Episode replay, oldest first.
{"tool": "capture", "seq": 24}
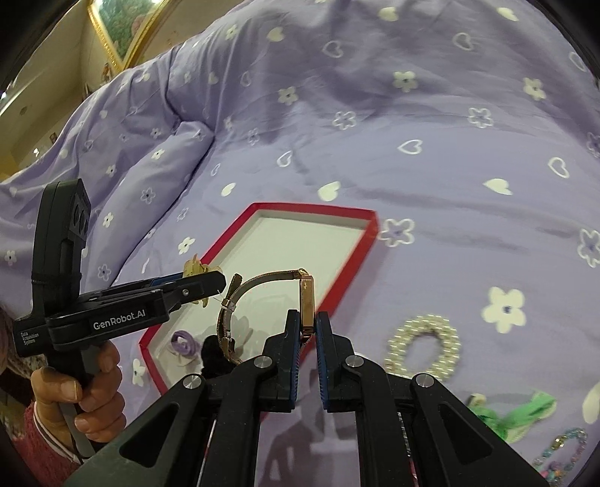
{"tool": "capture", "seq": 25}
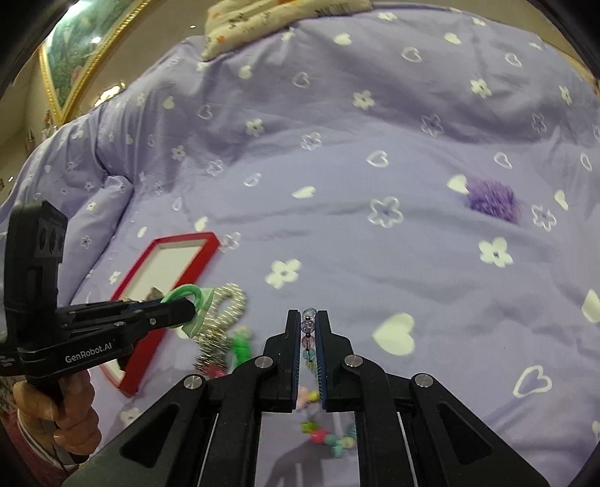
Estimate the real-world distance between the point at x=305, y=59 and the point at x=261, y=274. 45.9 centimeters
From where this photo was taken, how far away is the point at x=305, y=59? 36.3 centimeters
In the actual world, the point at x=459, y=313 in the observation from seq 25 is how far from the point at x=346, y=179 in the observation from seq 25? 26.3 centimeters
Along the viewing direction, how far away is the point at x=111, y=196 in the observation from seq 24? 51.0 centimeters
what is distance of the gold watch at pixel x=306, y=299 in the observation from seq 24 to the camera 11.8 centimeters
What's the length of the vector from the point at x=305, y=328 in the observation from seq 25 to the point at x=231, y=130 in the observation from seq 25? 50.4 centimeters
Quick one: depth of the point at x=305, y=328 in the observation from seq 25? 12.7 centimeters
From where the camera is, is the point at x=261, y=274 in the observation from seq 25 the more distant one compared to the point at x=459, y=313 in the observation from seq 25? Yes
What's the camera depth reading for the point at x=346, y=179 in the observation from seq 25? 35.1 centimeters
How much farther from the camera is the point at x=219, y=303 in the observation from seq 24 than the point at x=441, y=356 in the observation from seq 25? 12.5 centimeters
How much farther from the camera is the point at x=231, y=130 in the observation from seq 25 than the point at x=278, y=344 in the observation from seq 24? 37.1 centimeters
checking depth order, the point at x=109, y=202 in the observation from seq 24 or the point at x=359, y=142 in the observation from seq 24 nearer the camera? The point at x=359, y=142 in the observation from seq 24
